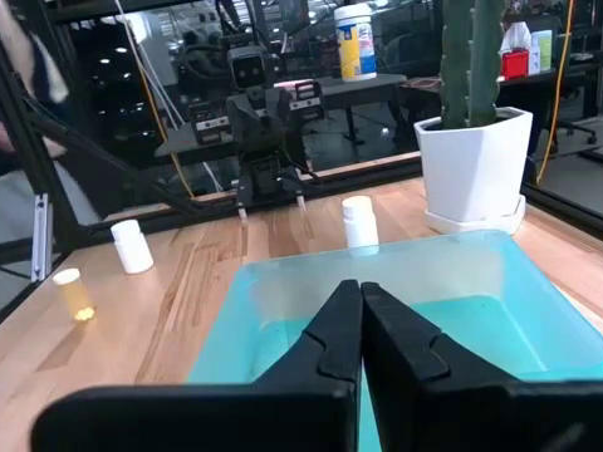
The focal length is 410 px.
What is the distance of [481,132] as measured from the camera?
437 mm

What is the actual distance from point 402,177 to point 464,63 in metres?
0.358

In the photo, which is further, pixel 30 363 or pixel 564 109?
pixel 564 109

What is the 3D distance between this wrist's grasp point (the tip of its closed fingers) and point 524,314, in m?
0.285

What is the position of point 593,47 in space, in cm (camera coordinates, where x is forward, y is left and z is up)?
(288.1, -218.9, 134.3)

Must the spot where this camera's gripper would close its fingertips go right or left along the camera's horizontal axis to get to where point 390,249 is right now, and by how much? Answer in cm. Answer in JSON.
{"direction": "right", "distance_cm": 7.0}

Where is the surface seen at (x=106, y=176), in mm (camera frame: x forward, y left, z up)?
(815, 381, 97)

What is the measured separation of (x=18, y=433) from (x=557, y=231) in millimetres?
588

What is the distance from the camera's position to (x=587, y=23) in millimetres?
3059

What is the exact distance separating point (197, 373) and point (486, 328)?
24.5 centimetres

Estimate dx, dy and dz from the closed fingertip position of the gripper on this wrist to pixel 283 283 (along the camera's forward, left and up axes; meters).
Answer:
(0.305, 0.035, -0.039)

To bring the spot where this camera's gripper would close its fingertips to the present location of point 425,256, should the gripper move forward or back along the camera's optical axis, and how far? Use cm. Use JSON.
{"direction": "forward", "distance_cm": 27.8}

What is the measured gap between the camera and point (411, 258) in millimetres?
389

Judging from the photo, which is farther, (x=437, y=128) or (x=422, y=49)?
(x=422, y=49)

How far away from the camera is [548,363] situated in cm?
29.2

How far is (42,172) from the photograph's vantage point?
697mm

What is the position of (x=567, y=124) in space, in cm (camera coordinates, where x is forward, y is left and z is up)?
(350.0, -240.3, 91.6)

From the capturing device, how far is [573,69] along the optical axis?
257.2 centimetres

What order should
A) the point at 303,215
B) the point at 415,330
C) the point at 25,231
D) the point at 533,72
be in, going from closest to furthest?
the point at 415,330 < the point at 303,215 < the point at 25,231 < the point at 533,72

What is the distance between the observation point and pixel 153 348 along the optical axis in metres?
0.419

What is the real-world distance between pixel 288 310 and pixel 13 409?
260 millimetres

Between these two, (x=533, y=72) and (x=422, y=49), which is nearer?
(x=533, y=72)

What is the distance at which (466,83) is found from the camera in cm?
45.5

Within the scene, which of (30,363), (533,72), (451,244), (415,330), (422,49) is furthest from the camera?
(422,49)

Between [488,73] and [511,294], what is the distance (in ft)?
0.841

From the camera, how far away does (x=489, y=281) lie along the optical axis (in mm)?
388

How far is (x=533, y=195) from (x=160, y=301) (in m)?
0.531
